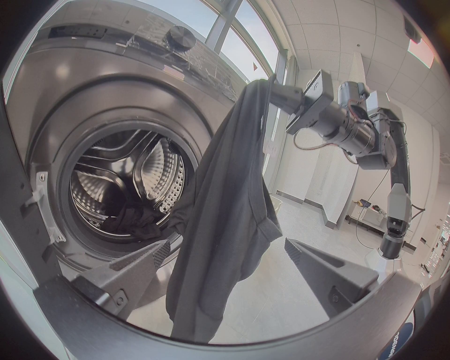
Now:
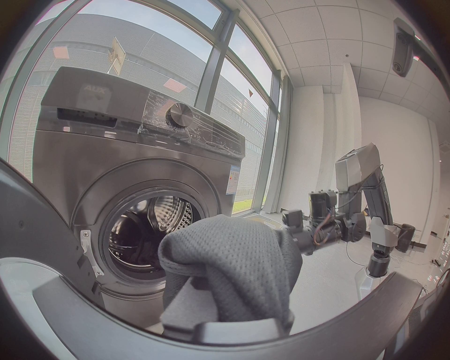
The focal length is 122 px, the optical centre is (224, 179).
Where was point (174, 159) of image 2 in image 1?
[166, 84]
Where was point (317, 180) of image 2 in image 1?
[316, 164]
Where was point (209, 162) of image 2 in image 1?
[210, 101]
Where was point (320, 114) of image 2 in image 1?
hidden
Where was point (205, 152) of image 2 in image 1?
[206, 87]
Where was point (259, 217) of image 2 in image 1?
hidden
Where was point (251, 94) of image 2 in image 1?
[255, 68]
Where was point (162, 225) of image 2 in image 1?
[151, 194]
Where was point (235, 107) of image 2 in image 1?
hidden
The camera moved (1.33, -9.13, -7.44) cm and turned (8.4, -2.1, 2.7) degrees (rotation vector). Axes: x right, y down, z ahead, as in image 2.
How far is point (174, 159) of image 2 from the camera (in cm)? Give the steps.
Same point in image 1: (166, 84)
Lens distortion: too large to triangulate
Estimated depth ≈ 27.0 cm
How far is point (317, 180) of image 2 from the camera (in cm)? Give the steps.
Same point in image 1: (316, 164)
Lens distortion: too large to triangulate
Estimated depth ≈ 192.7 cm
